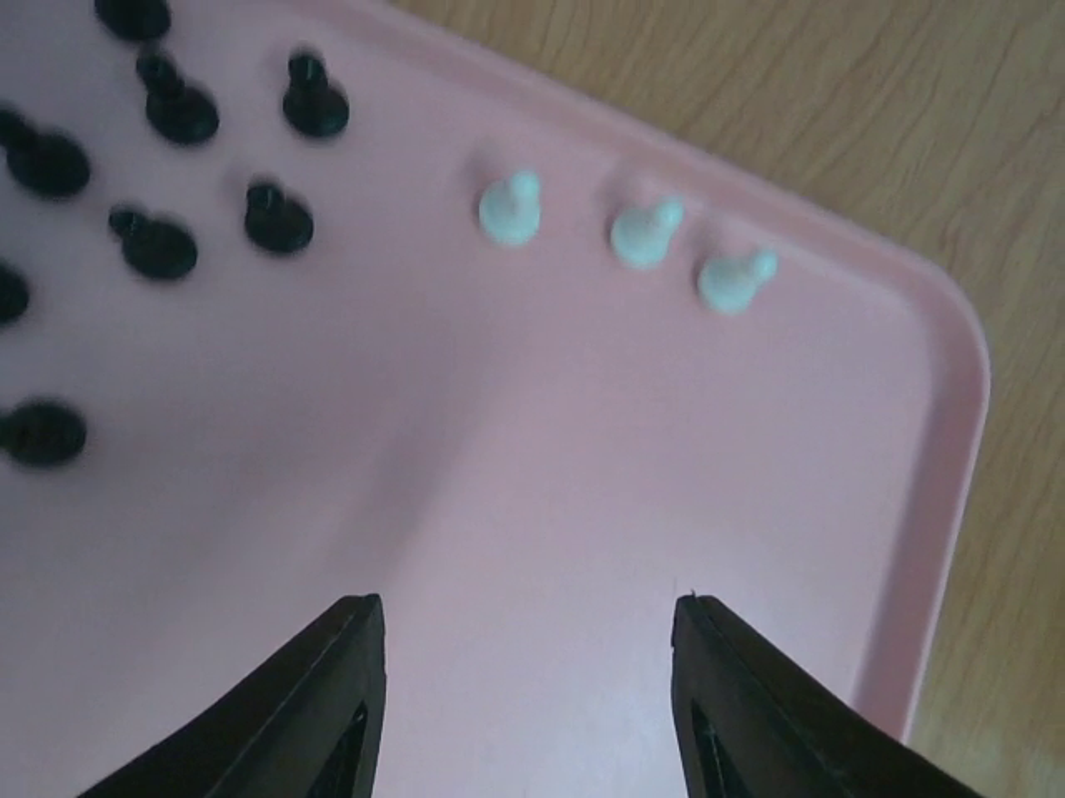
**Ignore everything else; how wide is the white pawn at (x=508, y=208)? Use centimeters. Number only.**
1.5

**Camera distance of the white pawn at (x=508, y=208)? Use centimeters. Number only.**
16.5

